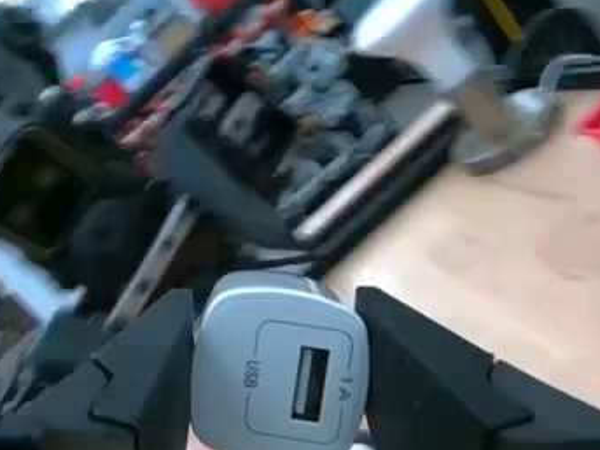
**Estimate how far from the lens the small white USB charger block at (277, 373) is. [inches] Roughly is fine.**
4 in, roughly.

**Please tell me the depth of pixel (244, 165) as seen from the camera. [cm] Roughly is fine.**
It's 24 cm away.

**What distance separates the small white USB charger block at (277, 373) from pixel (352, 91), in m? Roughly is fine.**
~2.16 m

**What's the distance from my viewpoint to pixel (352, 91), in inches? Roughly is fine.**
Around 86 in.

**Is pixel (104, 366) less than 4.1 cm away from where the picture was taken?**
no

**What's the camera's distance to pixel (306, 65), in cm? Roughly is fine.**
I'd say 209 cm.

